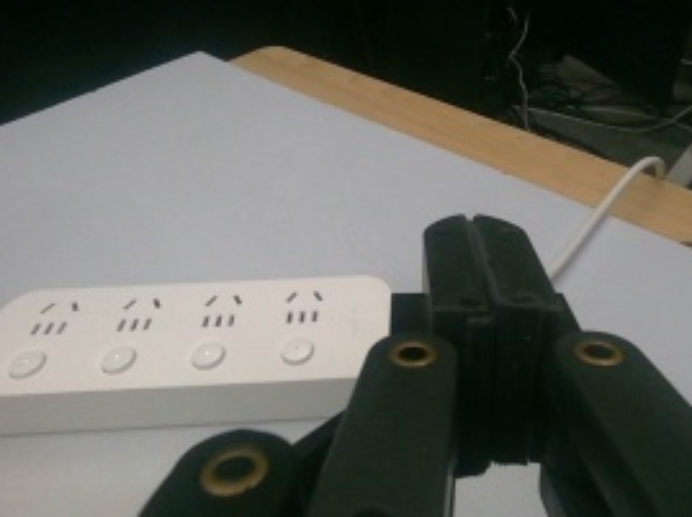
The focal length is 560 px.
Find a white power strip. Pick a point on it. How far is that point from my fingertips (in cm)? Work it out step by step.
Where the fingertips would meet: at (452, 258), depth ≈ 11.2 cm
White power strip: at (222, 351), depth ≈ 26.8 cm
Ahead = object depth − fingertip depth = 26.8 − 11.2 = 15.6 cm
Right of the fingertips ≈ -9.8 cm
Down from the fingertips ≈ 5.4 cm
Distance = √(ahead² + right² + down²) = √(15.6² + (-9.8)² + 5.4²) = 19.2 cm
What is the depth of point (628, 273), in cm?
35.5
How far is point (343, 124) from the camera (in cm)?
51.0
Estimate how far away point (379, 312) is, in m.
0.289
